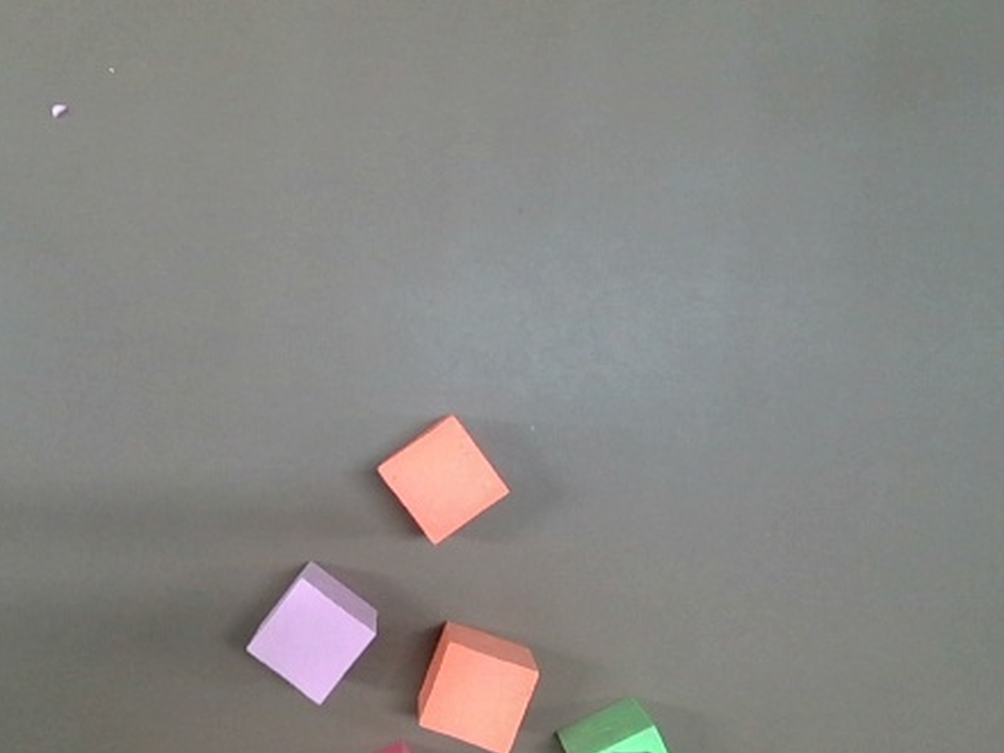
Input: After mirroring the image left-to-right, would the orange block at <480, 683> sit to the left or right of the pale purple block at <318, 630>?
Output: left
Input: Is the right half of the image free of the pale purple block at <318, 630>?
Output: yes
